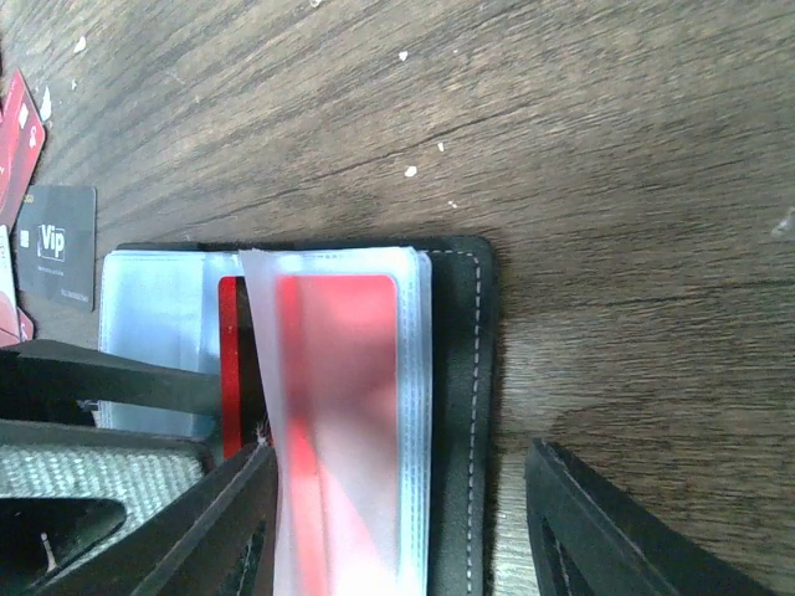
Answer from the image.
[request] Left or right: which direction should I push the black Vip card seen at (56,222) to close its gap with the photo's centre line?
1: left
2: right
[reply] 2
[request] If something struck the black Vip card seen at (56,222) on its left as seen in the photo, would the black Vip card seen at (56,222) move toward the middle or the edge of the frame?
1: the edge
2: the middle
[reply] 2
